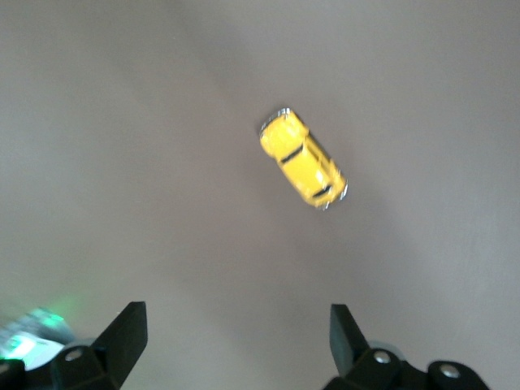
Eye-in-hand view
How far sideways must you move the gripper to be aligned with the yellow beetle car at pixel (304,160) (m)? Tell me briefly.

Estimate: 0.053 metres to the right.

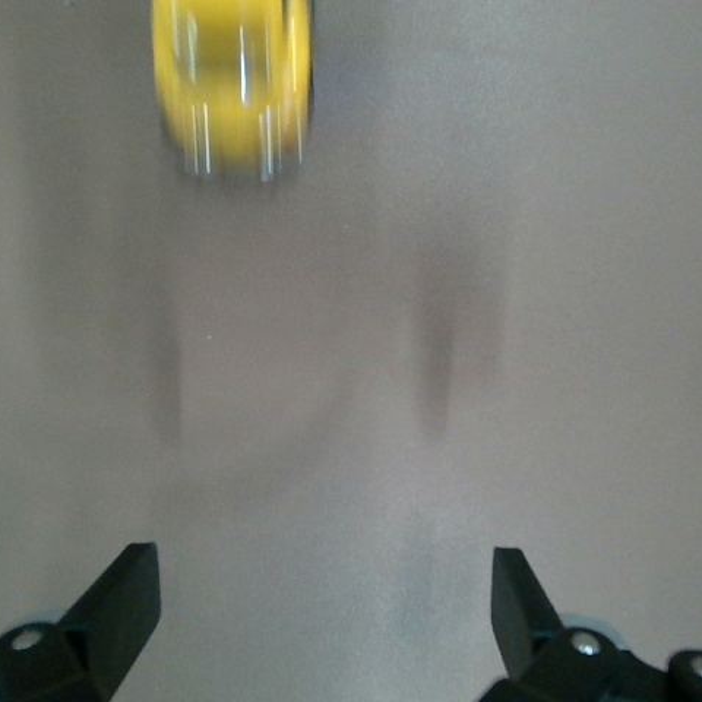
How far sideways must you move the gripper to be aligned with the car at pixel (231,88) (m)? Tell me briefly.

Estimate: 0.031 metres to the left.

